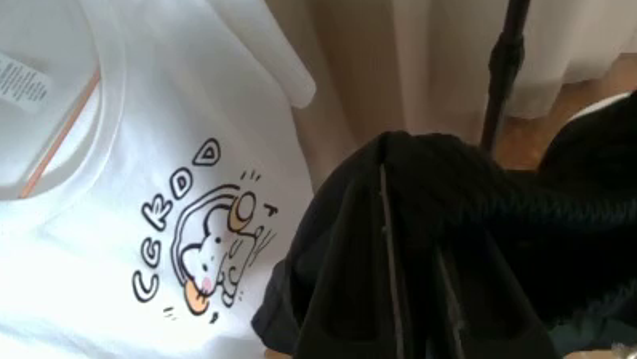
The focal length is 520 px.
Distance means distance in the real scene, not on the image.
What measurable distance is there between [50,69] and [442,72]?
2.567ft

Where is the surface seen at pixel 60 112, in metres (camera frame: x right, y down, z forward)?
(-0.176, -0.045, 0.380)

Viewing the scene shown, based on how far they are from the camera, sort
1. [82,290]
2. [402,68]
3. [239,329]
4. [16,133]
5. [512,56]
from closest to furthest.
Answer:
1. [16,133]
2. [82,290]
3. [512,56]
4. [239,329]
5. [402,68]

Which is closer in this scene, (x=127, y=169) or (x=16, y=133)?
(x=16, y=133)

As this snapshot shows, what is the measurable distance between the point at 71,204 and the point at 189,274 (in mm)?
197

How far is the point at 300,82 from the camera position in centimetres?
65.8

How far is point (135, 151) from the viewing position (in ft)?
1.51

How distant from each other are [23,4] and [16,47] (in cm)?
2.6

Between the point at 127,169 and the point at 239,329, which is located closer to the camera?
the point at 127,169

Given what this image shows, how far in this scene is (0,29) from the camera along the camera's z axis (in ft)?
1.10

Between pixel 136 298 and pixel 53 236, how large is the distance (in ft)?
0.40

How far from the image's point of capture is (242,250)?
27.15 inches

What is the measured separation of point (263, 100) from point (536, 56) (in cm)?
70.4

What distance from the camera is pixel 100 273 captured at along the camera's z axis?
0.45 meters

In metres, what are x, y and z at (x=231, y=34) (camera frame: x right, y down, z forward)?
(-0.083, -0.141, 0.531)

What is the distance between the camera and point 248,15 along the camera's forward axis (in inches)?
21.29

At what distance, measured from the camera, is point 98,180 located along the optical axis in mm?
429

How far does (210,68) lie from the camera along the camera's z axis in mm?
520

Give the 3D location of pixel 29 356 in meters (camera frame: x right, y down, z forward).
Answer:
(-0.204, 0.126, 0.385)

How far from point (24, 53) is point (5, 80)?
22 mm

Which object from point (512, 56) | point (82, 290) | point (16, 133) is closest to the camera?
point (16, 133)

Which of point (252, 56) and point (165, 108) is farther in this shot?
point (252, 56)

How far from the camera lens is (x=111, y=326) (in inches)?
18.62
